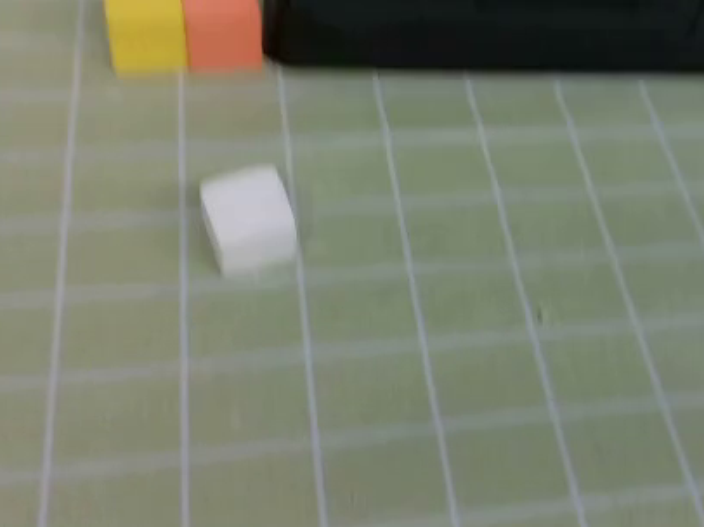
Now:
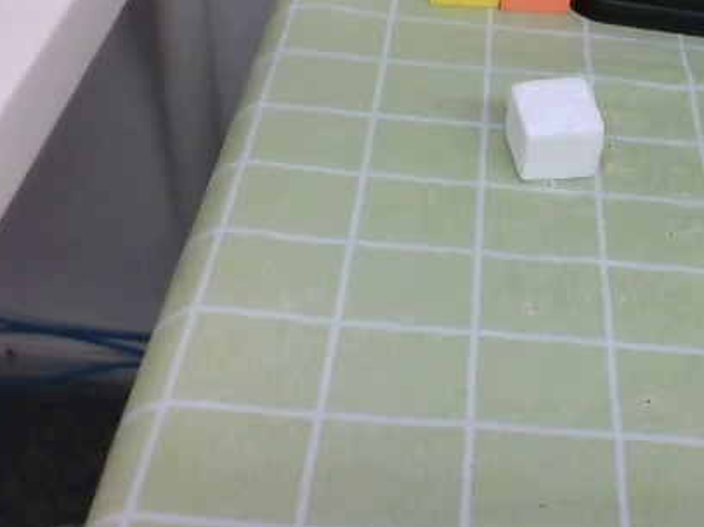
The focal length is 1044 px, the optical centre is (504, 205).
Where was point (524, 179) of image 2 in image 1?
[225, 275]
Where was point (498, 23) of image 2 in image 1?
[189, 86]
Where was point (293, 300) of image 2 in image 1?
out of view
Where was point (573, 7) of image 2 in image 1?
[266, 55]
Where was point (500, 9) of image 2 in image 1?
[190, 70]
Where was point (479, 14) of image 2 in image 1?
[168, 77]
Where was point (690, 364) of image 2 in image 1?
[390, 450]
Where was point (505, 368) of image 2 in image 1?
[217, 492]
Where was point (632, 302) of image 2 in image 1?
[335, 394]
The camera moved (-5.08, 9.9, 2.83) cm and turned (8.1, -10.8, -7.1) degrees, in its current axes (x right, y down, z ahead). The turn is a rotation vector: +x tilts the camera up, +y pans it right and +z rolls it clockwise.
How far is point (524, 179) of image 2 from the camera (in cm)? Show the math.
In image 1: (225, 275)
Lens distortion: small
With the camera's turn undone = (225, 275) rotated by (-8.1, 10.8, 7.1) degrees = (409, 398)
Parallax in y = 398 - 179 = 219 px
Pixels from centre = 398 - 205 = 193 px
Depth = (focal length * move down - pixels from centre * move ahead) / parallax = (1044 * 9.9 - 193 * 2.83) / 219 = (10335.6 - 546.19) / 219 = 9789.41 / 219 = 44.7 cm
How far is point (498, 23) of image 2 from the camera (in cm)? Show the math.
In image 1: (189, 86)
Lens distortion: small
With the camera's turn undone = (189, 86) rotated by (-8.1, 10.8, 7.1) degrees = (403, 211)
Parallax in y = 211 - 23 = 188 px
Pixels from centre = 211 - 205 = 6 px
Depth = (focal length * move down - pixels from centre * move ahead) / parallax = (1044 * 9.9 - 6 * 2.83) / 188 = (10335.6 - 16.98) / 188 = 10318.62 / 188 = 54.9 cm
